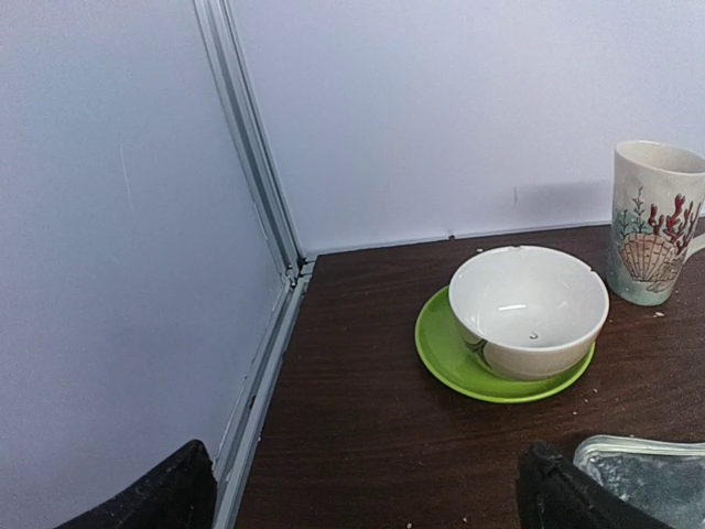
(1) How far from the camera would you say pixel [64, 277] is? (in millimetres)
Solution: 171
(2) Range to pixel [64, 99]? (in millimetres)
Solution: 166
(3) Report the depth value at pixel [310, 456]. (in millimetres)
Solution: 245
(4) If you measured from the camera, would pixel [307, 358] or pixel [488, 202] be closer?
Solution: pixel [307, 358]
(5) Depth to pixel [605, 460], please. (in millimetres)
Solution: 185
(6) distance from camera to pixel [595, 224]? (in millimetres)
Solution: 440
